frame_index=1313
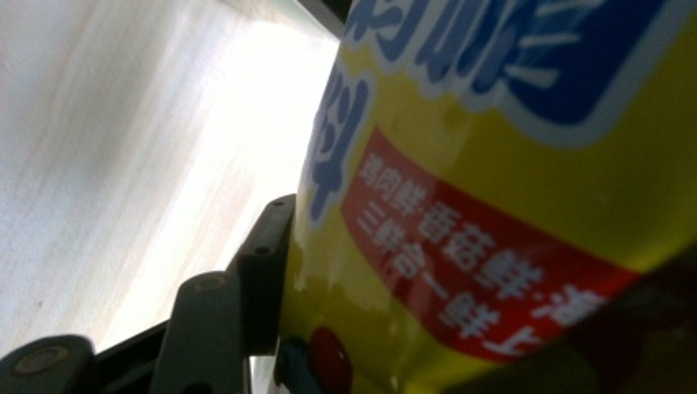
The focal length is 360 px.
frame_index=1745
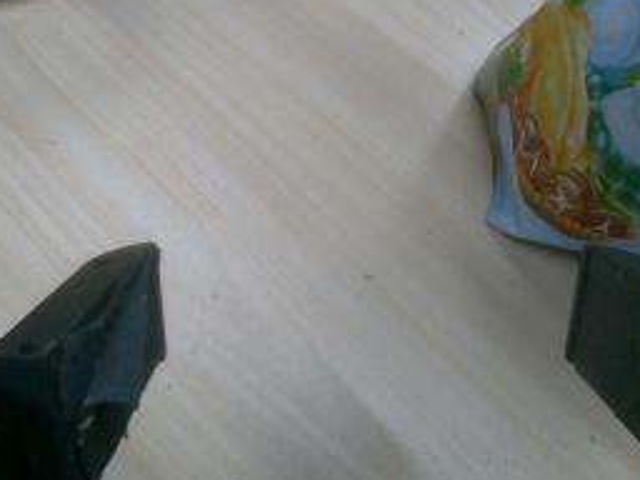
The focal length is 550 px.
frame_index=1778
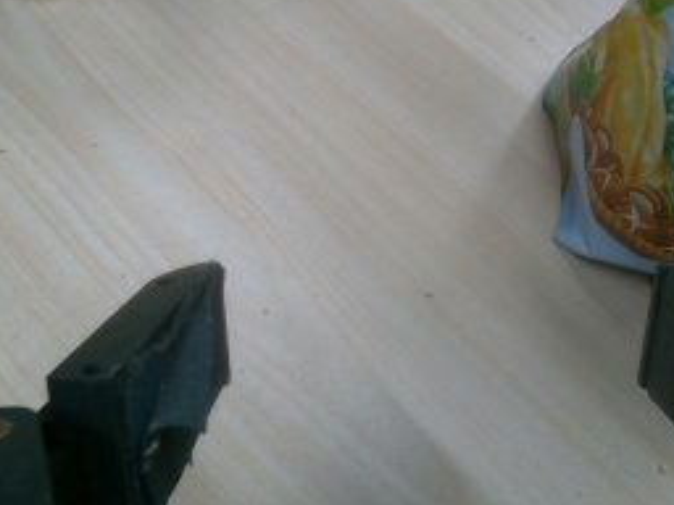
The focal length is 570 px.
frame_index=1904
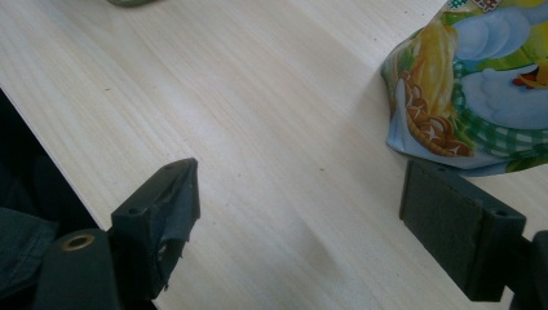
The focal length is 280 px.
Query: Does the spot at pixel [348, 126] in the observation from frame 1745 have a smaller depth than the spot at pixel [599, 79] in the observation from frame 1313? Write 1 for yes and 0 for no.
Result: 0
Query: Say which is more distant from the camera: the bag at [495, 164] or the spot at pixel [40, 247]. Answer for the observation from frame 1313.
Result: the spot at pixel [40, 247]
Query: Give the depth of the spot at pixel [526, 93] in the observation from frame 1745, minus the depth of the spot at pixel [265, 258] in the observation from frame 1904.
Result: 35 millimeters
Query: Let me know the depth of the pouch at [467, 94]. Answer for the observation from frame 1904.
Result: 127 millimeters
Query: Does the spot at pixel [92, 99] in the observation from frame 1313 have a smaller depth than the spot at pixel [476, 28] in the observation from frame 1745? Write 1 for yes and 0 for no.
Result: 1
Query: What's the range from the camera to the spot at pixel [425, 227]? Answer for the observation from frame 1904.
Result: 89 millimeters
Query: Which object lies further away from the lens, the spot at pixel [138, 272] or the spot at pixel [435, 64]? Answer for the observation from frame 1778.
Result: the spot at pixel [435, 64]
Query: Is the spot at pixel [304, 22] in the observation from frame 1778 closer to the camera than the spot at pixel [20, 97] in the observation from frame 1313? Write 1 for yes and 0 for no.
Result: 0
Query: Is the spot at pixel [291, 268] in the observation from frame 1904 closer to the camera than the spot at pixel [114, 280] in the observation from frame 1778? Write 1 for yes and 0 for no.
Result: 1
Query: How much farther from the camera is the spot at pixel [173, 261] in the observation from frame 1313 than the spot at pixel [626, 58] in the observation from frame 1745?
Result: 81 millimeters
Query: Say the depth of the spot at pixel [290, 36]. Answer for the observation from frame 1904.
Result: 202 millimeters
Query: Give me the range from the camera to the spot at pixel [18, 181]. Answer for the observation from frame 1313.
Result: 134 millimeters
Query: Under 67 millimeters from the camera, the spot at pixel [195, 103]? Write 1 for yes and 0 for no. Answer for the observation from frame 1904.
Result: 0
